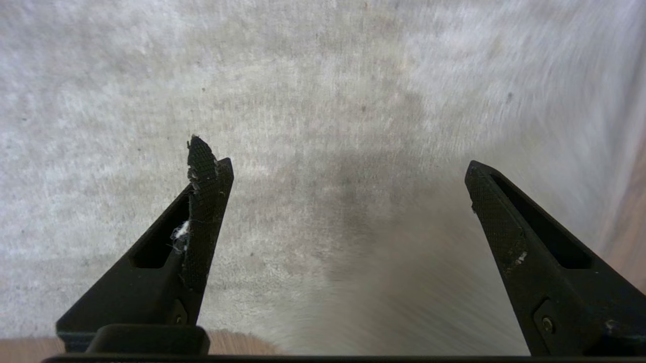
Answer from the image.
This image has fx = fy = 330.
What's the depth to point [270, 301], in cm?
Somewhere near 39.9 centimetres.

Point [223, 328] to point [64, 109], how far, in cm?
Roughly 29.2 centimetres.

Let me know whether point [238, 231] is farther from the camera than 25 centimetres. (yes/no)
yes

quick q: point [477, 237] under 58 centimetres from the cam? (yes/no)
yes

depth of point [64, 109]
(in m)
I'd estimate 0.297 metres.

